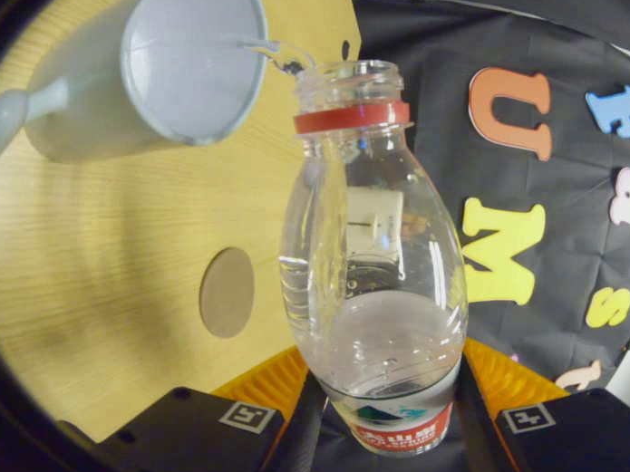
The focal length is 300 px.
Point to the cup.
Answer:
(164, 64)

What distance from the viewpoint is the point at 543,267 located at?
2.412ft

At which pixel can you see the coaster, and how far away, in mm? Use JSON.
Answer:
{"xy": [227, 293], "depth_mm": 347}

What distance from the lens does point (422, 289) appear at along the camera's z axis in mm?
76

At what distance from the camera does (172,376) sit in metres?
0.244

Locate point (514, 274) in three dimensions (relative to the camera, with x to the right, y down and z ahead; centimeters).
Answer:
(59.2, 14.2, 74.7)

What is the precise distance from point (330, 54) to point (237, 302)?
600 mm

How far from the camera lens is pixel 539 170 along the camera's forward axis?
69.7 cm

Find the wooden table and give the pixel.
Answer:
(72, 268)

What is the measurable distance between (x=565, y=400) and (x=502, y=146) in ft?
2.896

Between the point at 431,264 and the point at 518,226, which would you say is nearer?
the point at 431,264

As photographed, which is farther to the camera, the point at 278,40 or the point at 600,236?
the point at 600,236

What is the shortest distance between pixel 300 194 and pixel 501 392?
0.097m

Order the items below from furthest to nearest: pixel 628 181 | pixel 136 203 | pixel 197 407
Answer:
pixel 628 181 → pixel 136 203 → pixel 197 407

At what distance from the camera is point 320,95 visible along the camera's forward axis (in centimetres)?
7.3

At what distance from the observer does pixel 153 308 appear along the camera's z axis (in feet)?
0.767

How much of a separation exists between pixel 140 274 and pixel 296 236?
205 mm

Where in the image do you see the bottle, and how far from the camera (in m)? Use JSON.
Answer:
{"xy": [373, 268], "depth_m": 0.075}

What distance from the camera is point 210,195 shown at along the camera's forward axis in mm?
306

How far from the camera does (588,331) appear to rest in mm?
741

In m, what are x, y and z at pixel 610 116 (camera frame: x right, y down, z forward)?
(1.080, -0.537, 0.609)
